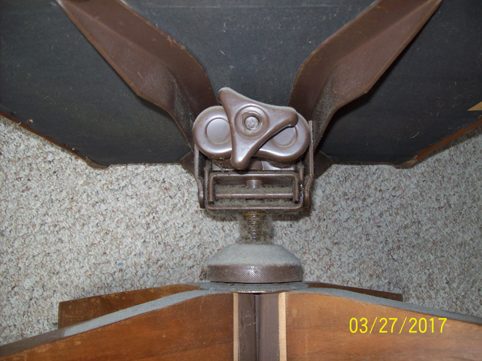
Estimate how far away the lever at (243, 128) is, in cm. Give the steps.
Edges: (197, 117), (305, 151)
True size ≈ 8.4 cm
Apparent size = √((305 - 197)² + (151 - 117)²) = 113 px
Focal length ≈ 500 px
Distance = focal length × true size / apparent size = 500 × 8.4 / 113 = 37.2 cm
